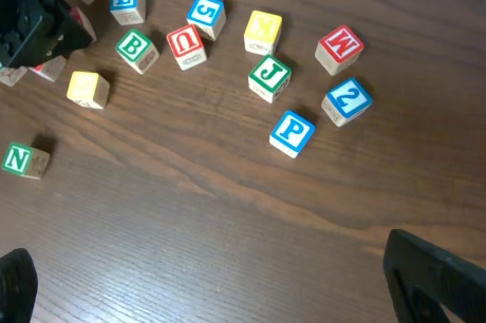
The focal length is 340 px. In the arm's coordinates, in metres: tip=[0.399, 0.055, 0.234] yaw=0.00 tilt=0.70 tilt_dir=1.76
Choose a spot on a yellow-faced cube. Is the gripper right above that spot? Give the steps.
Yellow-faced cube: pixel (89, 87)
Going straight down, the gripper lands at: (239, 245)
Error right in the picture: about -0.150 m
Error up in the picture: about 0.156 m
Picture right, in the arm's axes = (cos(yaw), sin(yaw)) = (cos(0.00), sin(0.00)) = (1.000, 0.000)
Picture up, in the arm's axes = (-sin(yaw), cos(yaw)) = (0.000, 1.000)
Move = error right * picture right + error up * picture up = -0.150 * (1.000, 0.000) + 0.156 * (0.000, 1.000) = (-0.150, 0.156) m
Goal = tip + move = (0.399, 0.055) + (-0.150, 0.156) = (0.249, 0.211) m
Distance to move = sqrt((-0.150)^2 + 0.156^2) = 0.216 m
Lined up (within 0.02 m)? 0.216 >= 0.02, so no
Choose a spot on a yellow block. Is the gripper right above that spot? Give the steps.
Yellow block: pixel (262, 31)
Going straight down, the gripper lands at: (239, 245)
Error right in the picture: about 0.028 m
Error up in the picture: about 0.202 m
Picture right, in the arm's axes = (cos(yaw), sin(yaw)) = (cos(0.00), sin(0.00)) = (1.000, 0.000)
Picture up, in the arm's axes = (-sin(yaw), cos(yaw)) = (0.000, 1.000)
Move = error right * picture right + error up * picture up = 0.028 * (1.000, 0.000) + 0.202 * (0.000, 1.000) = (0.028, 0.202) m
Goal = tip + move = (0.399, 0.055) + (0.028, 0.202) = (0.427, 0.257) m
Distance to move = sqrt(0.028^2 + 0.202^2) = 0.204 m
Lined up (within 0.02 m)? 0.204 >= 0.02, so no
